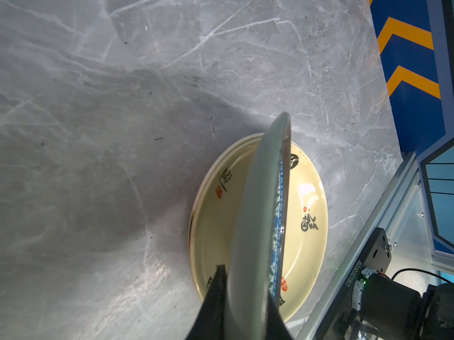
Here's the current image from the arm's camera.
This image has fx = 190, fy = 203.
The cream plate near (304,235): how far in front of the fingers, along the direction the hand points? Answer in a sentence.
The cream plate near (304,235) lies ahead of the gripper tips, along the gripper axis, by 90 mm.
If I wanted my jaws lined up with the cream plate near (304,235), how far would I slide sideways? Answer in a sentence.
The left/right displacement of the cream plate near (304,235) relative to the tool tip is 72 mm right.
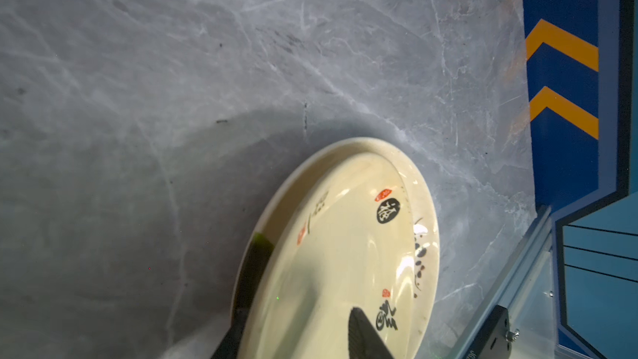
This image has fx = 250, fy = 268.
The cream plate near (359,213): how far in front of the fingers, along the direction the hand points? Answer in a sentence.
The cream plate near (359,213) lies ahead of the gripper tips, along the gripper axis, by 49 mm.
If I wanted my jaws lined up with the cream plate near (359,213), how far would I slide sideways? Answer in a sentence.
The left/right displacement of the cream plate near (359,213) relative to the tool tip is 32 mm right.
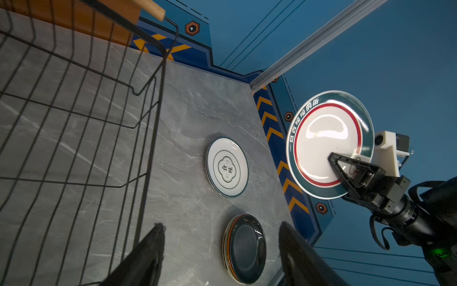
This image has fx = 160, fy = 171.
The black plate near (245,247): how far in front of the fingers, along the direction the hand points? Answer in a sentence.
The black plate near (245,247) lies ahead of the gripper tips, along the gripper axis, by 212 mm.
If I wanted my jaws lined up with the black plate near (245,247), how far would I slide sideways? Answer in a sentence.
The left/right displacement of the black plate near (245,247) relative to the tool tip is 69 mm right.
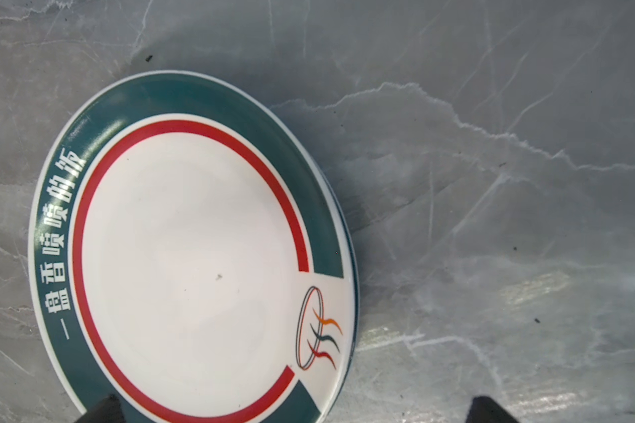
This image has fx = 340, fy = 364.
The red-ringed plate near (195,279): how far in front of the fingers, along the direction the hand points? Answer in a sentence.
The red-ringed plate near (195,279) lies ahead of the gripper tips, along the gripper axis, by 82 mm.
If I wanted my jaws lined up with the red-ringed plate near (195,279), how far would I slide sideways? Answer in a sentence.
The left/right displacement of the red-ringed plate near (195,279) relative to the tool tip is 52 mm left.
